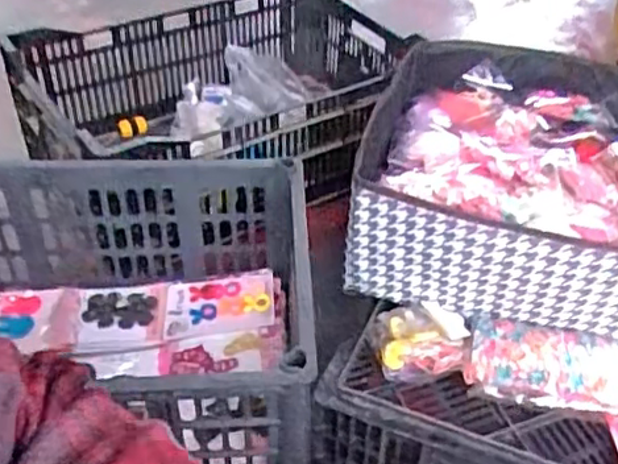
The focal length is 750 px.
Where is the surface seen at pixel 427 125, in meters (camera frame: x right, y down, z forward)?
(0.142, -0.127, 0.887)

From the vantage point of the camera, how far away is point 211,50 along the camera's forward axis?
152.4 cm

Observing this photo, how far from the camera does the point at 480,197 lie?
756 mm

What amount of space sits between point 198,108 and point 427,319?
69.8cm

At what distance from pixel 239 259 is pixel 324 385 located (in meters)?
0.313

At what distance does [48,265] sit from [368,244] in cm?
49.6

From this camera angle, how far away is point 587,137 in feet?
2.812

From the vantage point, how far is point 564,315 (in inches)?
30.06

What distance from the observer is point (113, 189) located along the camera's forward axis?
973 mm

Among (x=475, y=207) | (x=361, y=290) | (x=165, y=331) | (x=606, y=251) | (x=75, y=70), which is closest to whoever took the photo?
(x=606, y=251)

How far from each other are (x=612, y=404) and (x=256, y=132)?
2.144 feet

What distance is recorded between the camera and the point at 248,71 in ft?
4.574

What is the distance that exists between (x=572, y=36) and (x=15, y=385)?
1922 millimetres

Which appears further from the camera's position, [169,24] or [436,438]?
[169,24]

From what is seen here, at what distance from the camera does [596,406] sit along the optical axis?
2.345ft

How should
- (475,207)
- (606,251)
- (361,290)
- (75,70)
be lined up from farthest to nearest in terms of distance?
(75,70), (361,290), (475,207), (606,251)

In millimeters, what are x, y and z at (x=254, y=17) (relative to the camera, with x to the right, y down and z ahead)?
(-108, -434, 1534)

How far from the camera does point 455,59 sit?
3.107 ft

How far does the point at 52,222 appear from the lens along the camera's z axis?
998 millimetres

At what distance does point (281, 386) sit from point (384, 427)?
138 millimetres

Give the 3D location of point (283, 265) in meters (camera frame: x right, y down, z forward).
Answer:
(-0.034, 0.047, 1.049)

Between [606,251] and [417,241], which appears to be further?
[417,241]

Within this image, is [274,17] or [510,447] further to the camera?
[274,17]
